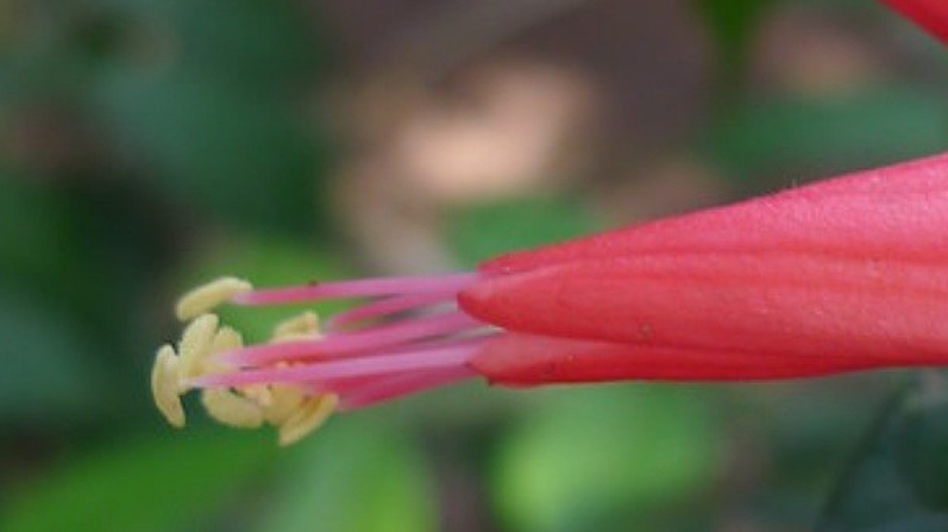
**Question:** What's nearer the camera in this picture, the flower tube near (928, 269) or the point at (46, 255)? Answer in a sentence.
**Answer:** Of the flower tube near (928, 269) and the point at (46, 255), the one in front from the camera's view is the flower tube near (928, 269).

**Question:** Estimate the true distance between the flower tube near (928, 269) and the slender stamen near (316, 349). Answer in a sentence.
**Answer:** A straight line from the flower tube near (928, 269) to the slender stamen near (316, 349) would be 2.3 cm long.

**Question:** how far away is the slender stamen near (316, 349) from the camera in this shot
Answer in a sentence.
**Answer:** The slender stamen near (316, 349) appears at a camera distance of 10.0 cm.

**Question:** Check the photo: how much farther is the point at (540, 477) than the point at (867, 220)? Answer in a sentence.
**Answer:** Along the optical axis, the point at (540, 477) is offset behind the point at (867, 220) by 12.4 cm.

**Question:** At what distance from the camera does the point at (711, 302) appear? Answer in a sentence.
**Answer:** The camera depth at the point at (711, 302) is 8.9 cm.

**Question:** Distance from the point at (867, 220) to the point at (540, 477)? Answer in a sentence.
**Answer:** Measured in 3D, the distance from the point at (540, 477) to the point at (867, 220) is 12.8 cm.

**Question:** Based on this photo, what's the distance between the point at (711, 302) and the point at (46, 255)? Answer in a sentence.
**Answer:** Measured point to point, the point at (711, 302) and the point at (46, 255) are 22.1 cm apart.

